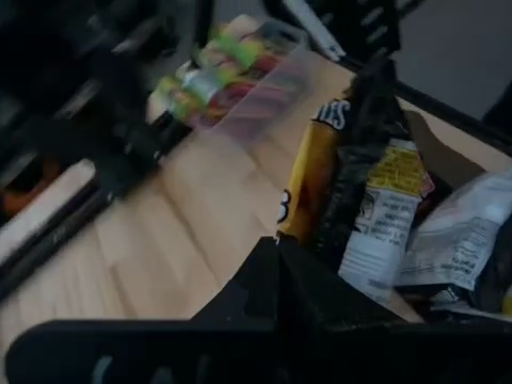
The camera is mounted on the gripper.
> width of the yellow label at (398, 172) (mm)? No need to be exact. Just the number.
21
